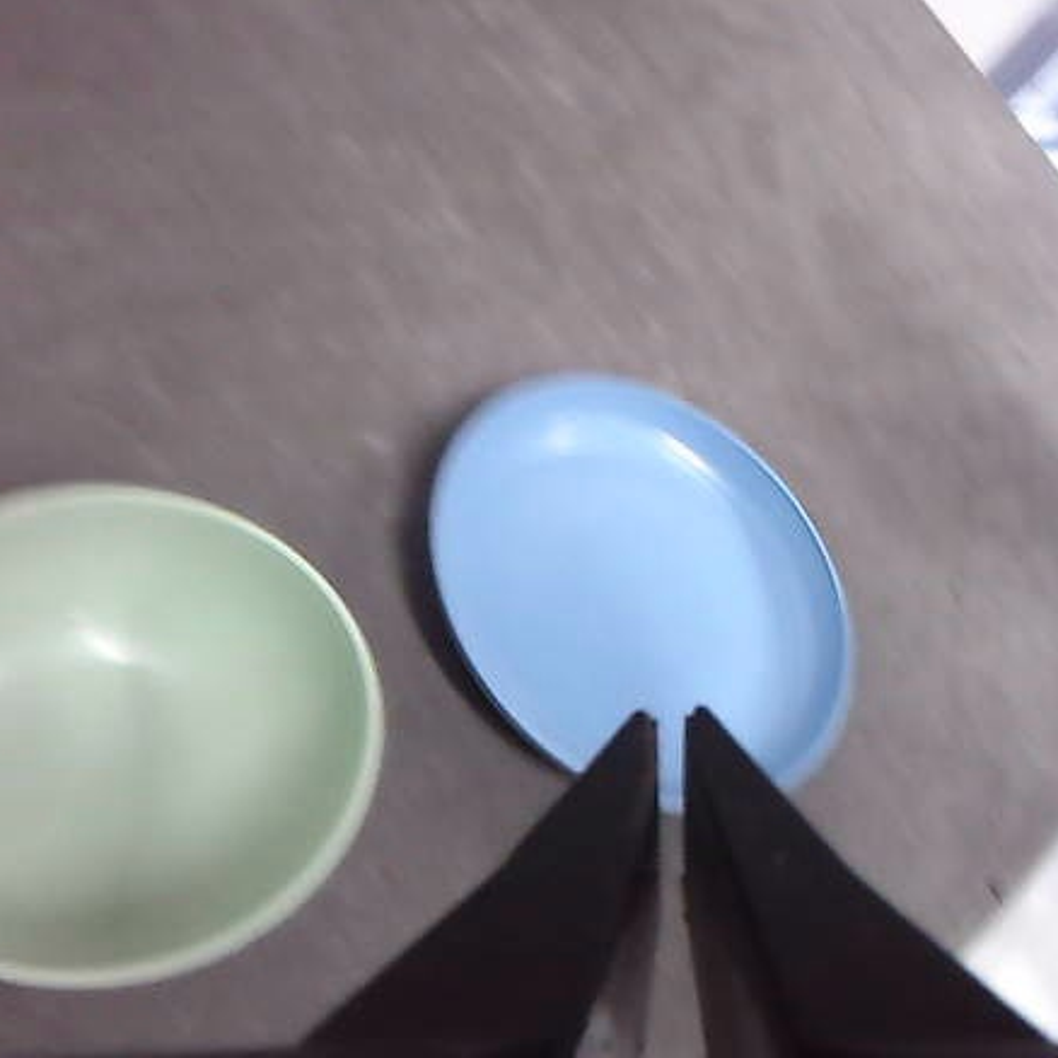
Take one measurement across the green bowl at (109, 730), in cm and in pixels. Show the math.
Actual size ≈ 13.7 cm
Edges: (132, 489), (132, 984)
Size in pixels = 984 - 489 = 495 px
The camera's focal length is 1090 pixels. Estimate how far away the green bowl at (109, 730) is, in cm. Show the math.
Depth = focal length * actual size / size in pixels = 1090 * 13.7 / 495 = 30.2 cm
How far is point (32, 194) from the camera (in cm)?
42.7
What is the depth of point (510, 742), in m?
0.409
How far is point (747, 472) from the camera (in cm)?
54.7
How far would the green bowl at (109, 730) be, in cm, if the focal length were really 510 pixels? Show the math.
Depth = focal length * actual size / size in pixels = 510 * 13.7 / 495 = 14.1 cm
